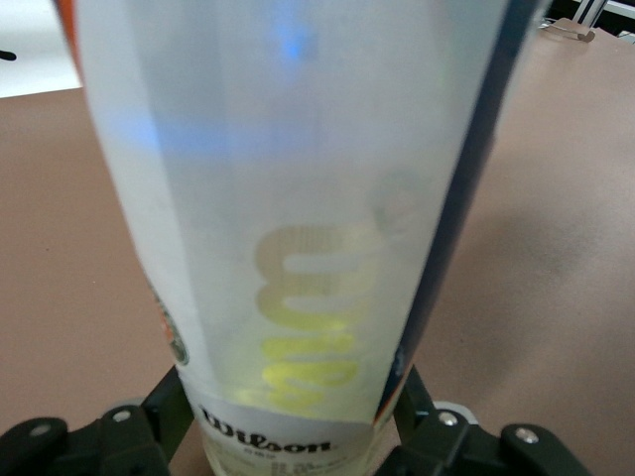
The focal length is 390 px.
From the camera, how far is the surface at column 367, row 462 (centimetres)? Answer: Approximately 13.1 cm.
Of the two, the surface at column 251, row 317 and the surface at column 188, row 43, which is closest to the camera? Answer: The surface at column 188, row 43 is closer to the camera.
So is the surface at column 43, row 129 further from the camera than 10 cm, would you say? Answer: Yep
